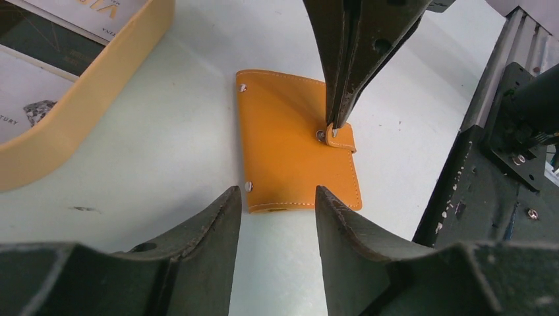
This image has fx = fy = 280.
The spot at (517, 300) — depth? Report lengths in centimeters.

Approximately 3.0 centimeters.

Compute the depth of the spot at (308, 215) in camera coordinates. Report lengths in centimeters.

I'd estimate 18.8 centimeters.

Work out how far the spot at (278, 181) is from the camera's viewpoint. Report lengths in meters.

About 0.173 meters.

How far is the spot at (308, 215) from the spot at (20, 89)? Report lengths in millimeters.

Looks like 175 millimeters.

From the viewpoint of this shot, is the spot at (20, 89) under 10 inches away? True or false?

True.

